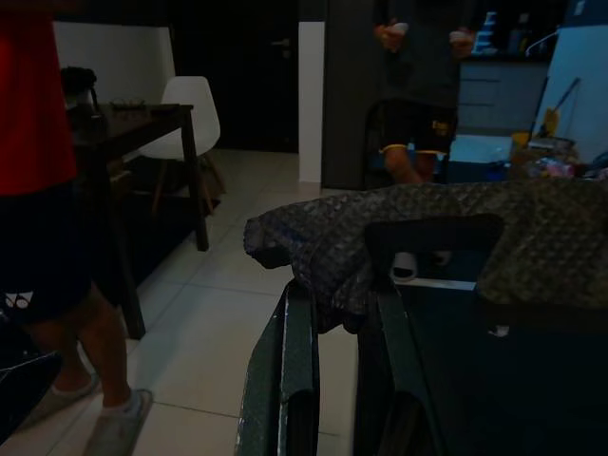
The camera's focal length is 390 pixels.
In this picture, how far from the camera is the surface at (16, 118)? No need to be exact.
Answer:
Looks like 63 centimeters.
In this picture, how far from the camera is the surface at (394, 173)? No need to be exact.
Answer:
Looks like 146 centimeters.
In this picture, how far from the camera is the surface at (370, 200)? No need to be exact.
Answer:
Looks like 10 centimeters.
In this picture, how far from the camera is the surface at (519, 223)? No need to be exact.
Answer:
Looks like 10 centimeters.
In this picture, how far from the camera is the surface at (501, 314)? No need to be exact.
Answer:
Looks like 10 centimeters.
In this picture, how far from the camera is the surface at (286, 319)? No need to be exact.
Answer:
Looks like 8 centimeters.
